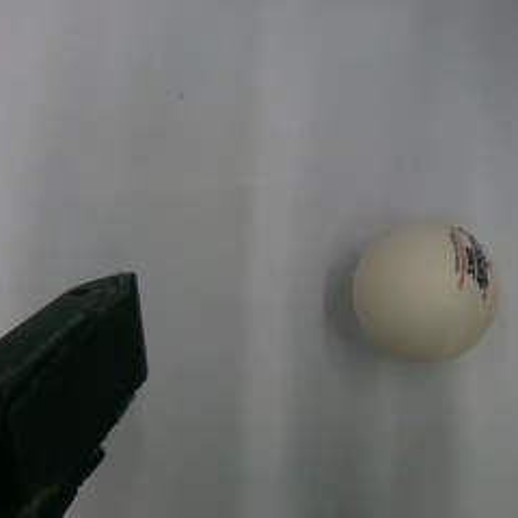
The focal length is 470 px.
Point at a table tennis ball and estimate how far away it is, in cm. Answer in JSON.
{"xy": [424, 279], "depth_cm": 11.8}
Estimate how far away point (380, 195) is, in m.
0.159
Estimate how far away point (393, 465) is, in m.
0.153
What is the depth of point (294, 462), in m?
0.155
